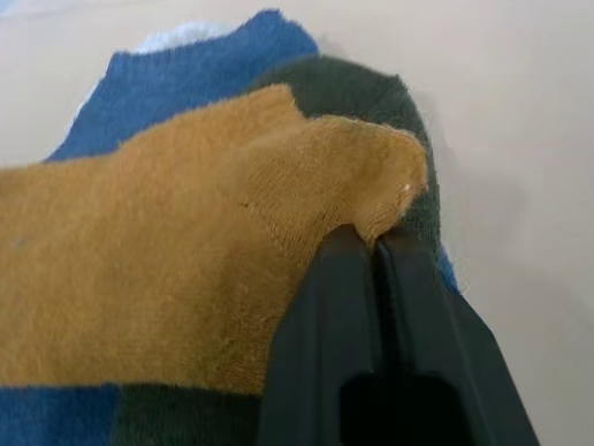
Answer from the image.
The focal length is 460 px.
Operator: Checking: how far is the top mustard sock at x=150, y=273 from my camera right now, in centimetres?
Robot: 10.5 cm
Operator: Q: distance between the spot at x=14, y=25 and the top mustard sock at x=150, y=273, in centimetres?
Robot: 31.6 cm
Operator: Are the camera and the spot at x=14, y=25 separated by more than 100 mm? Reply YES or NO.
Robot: YES
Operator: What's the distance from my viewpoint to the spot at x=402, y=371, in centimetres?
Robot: 6.0 cm
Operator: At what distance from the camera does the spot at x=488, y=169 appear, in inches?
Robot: 5.1 in
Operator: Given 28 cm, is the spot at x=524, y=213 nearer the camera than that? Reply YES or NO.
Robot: YES
